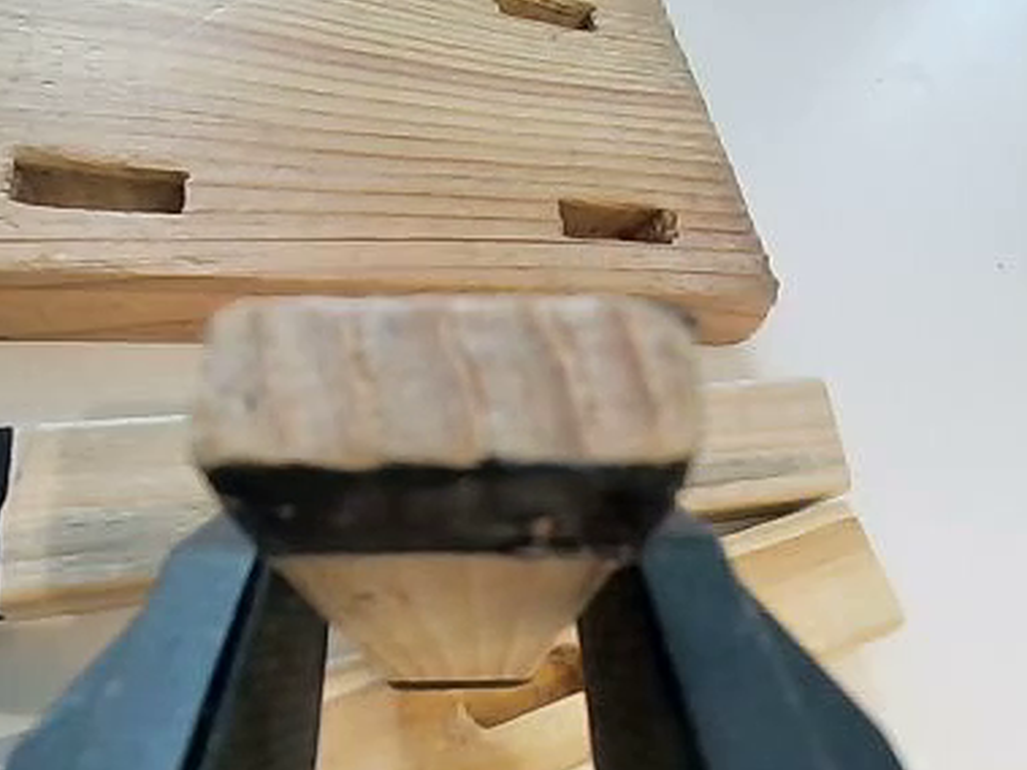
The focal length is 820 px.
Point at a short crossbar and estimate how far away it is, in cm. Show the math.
Location: (443, 397)
Edge pixels: (215, 490), (681, 490)
Size in the image = 681 - 215 = 466 px
Physical size ≈ 3.4 cm
Depth = focal length · physical size / size in the image = 820 · 3.4 / 466 = 6.0 cm
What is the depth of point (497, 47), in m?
0.210
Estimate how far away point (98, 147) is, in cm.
15.6
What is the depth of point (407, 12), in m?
0.204
